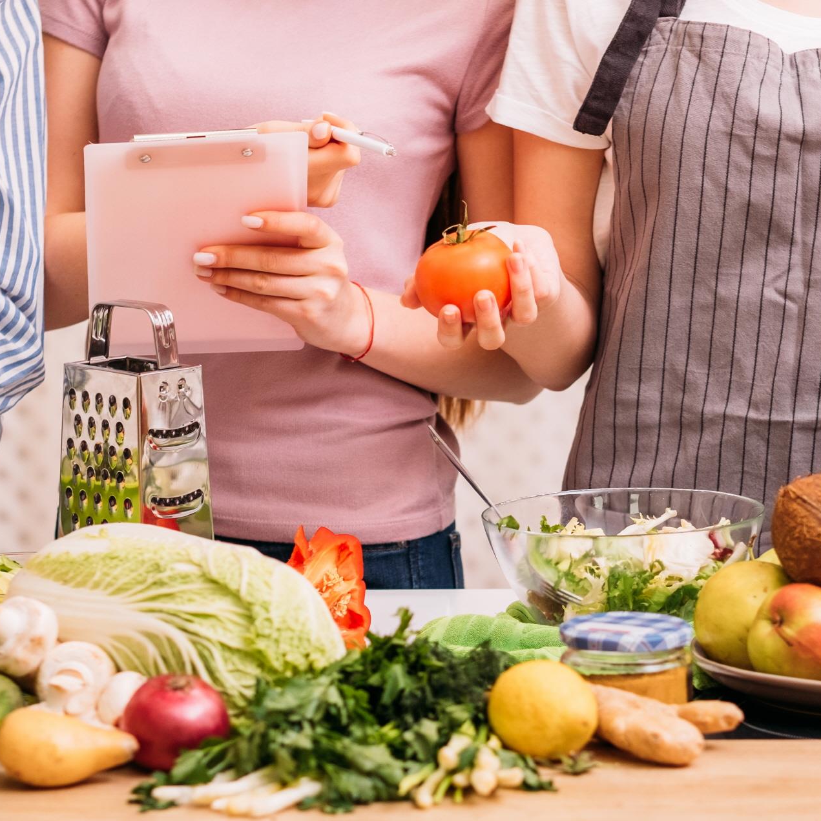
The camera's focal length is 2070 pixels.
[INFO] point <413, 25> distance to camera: 2.14 metres.
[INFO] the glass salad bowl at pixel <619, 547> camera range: 1.67 metres.
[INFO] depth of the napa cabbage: 1.44 metres.
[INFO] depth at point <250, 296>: 1.93 metres.
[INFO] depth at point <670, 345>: 2.07 metres.
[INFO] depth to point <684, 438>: 2.08 metres.
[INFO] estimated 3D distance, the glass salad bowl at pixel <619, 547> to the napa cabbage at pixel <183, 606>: 0.39 metres.
